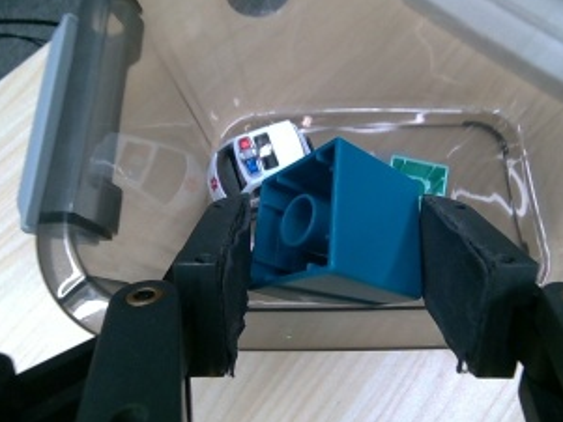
point (x=178, y=38) camera distance - 7.8in
the small white toy police car at (x=257, y=155)–point (x=500, y=167) distance - 6.1in
3D dist point (x=371, y=28) to point (x=45, y=236) - 10.1in
estimated depth of point (x=337, y=55) - 11.1in
spatial distance point (x=178, y=38) to point (x=197, y=344) - 6.6in
depth of point (x=197, y=344) - 2.9in
